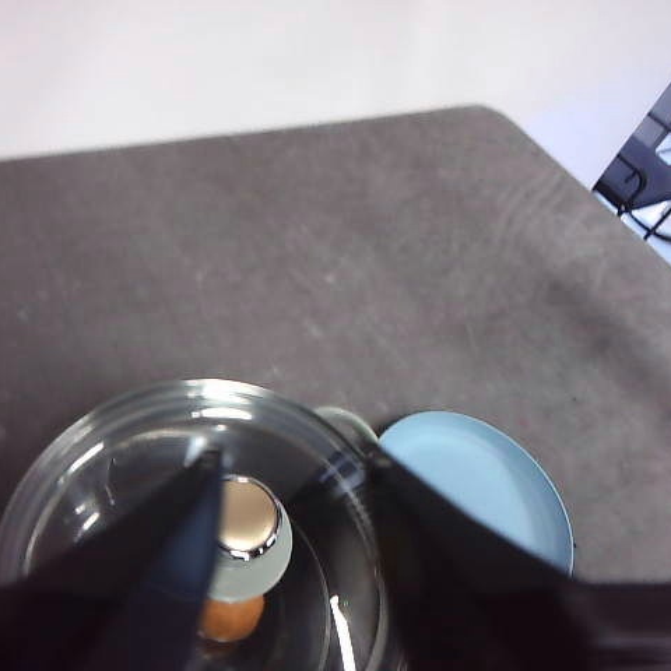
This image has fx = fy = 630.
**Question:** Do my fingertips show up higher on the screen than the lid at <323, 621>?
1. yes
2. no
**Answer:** 1

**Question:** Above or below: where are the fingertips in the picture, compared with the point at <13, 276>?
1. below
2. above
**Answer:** 1

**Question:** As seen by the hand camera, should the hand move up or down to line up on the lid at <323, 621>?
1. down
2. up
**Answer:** 1

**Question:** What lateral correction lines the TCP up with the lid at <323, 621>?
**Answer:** 1.8cm right

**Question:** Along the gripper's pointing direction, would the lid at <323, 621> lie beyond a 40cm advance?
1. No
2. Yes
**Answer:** 1

